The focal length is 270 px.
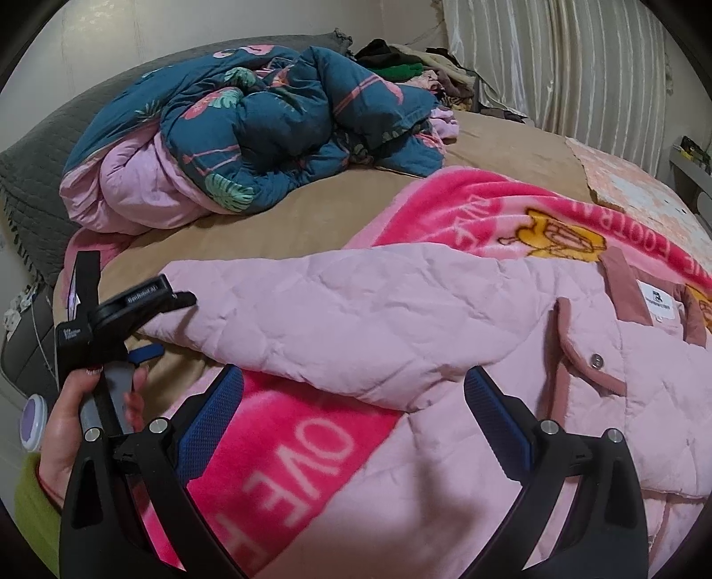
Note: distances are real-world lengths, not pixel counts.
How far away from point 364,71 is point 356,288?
55.2cm

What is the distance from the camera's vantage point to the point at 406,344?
0.202m

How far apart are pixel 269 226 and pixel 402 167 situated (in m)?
0.320

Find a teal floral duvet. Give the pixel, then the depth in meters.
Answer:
(275, 129), 0.492 meters

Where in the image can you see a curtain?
[556,67]

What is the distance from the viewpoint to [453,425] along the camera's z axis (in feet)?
0.531

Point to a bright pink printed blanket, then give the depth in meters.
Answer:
[311,436], 0.195 meters

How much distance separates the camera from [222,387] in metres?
0.091

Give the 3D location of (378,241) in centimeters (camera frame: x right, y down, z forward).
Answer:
(3.4, -7.1, 37.5)

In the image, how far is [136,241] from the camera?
0.568m

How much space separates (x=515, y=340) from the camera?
0.201 m

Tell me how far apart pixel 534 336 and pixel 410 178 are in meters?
0.452

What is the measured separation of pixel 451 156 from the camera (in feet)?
2.117

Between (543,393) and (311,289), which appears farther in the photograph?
(311,289)

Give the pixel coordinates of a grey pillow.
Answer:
[39,178]

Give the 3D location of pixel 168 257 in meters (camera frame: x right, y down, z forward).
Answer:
(-0.383, -0.072, 0.466)

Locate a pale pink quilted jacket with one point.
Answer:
(601, 422)

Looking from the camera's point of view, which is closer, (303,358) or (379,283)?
(303,358)

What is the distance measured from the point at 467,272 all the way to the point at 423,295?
0.187 ft

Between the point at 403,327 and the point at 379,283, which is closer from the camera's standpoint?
the point at 403,327

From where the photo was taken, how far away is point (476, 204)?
0.399 m

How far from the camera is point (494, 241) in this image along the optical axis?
35.3cm
